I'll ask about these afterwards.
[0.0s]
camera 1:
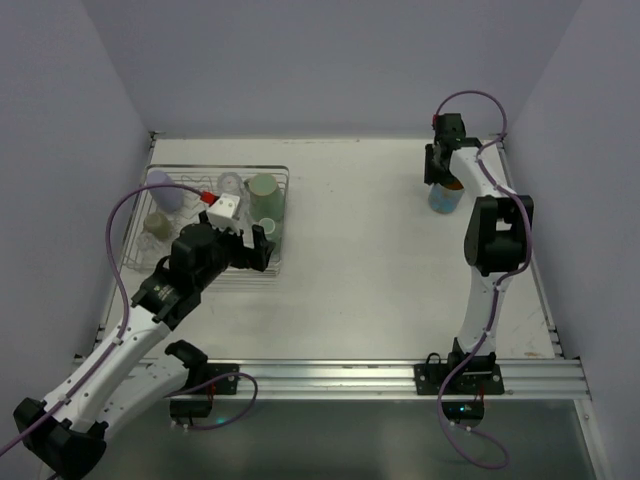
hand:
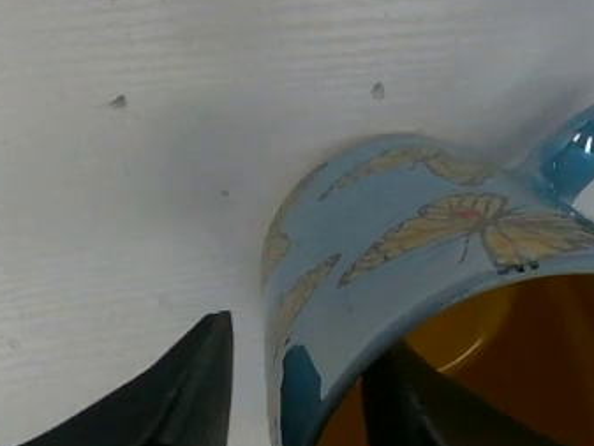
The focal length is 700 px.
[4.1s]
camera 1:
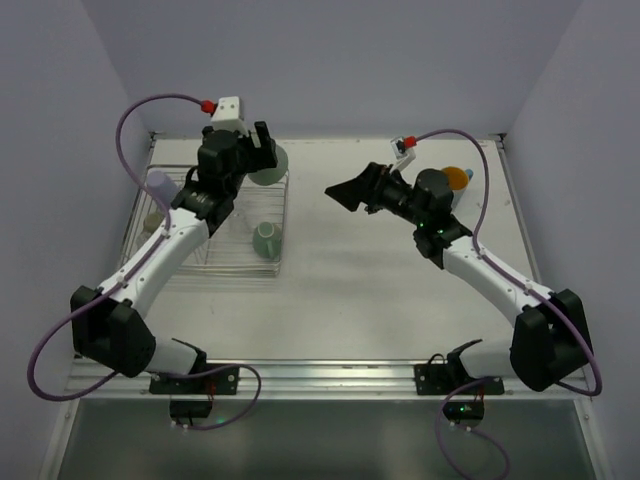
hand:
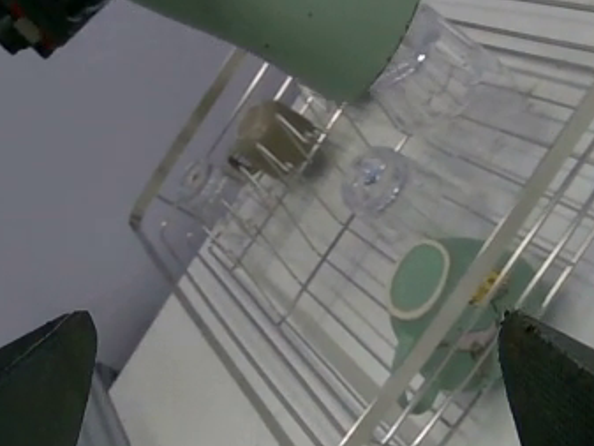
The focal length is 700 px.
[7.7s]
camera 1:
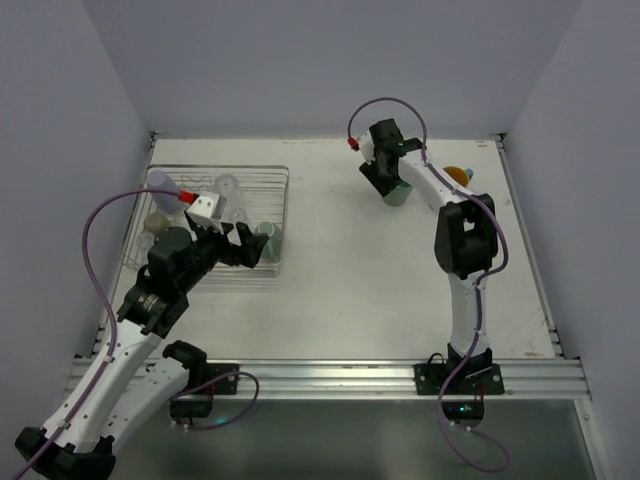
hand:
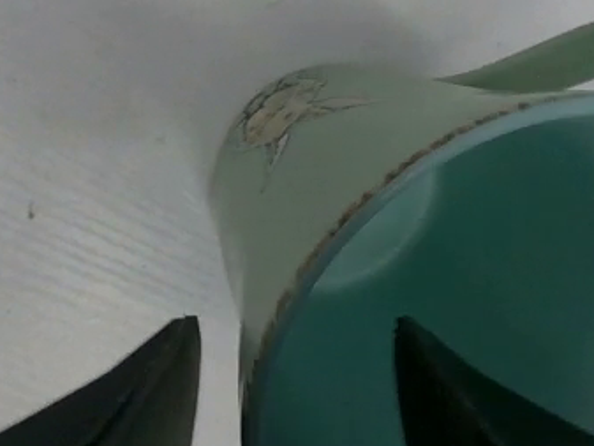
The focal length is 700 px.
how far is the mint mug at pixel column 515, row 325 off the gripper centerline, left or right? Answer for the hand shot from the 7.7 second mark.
Probably 2.2 in right.
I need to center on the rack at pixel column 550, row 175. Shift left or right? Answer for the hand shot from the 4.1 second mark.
From what I can see, right.
